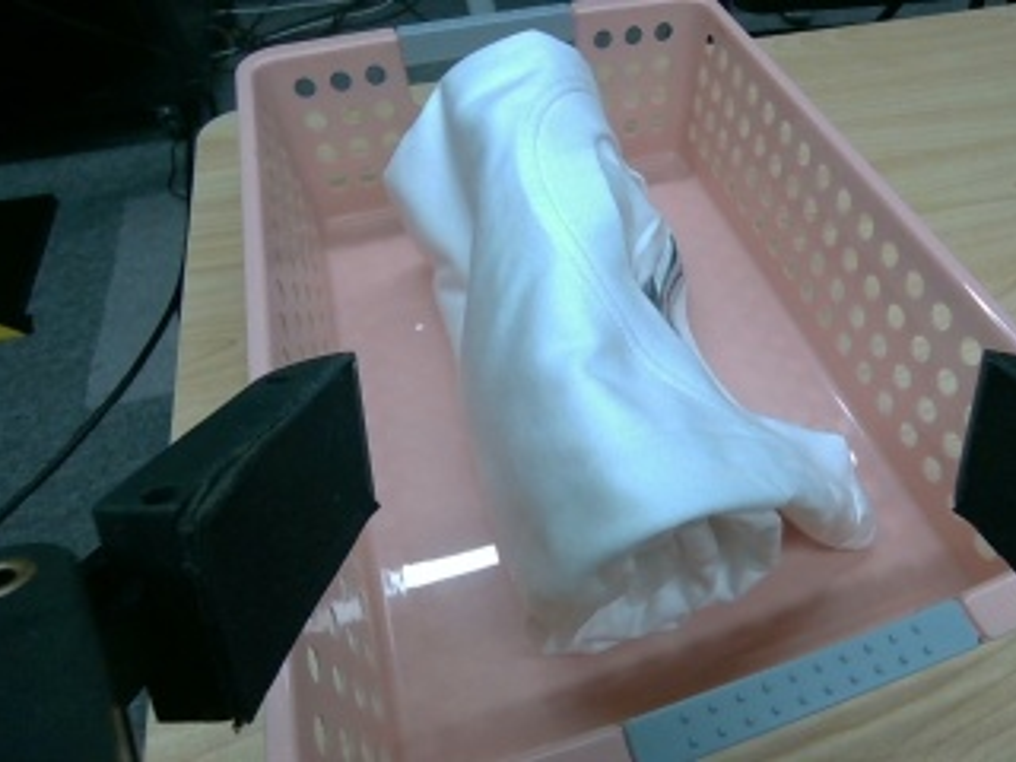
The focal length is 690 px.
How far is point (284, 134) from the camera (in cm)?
30.0
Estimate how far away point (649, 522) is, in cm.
15.1
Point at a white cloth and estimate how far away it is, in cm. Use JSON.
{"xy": [646, 477], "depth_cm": 15.6}
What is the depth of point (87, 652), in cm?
5.1
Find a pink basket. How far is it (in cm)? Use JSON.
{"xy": [846, 322], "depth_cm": 26.9}
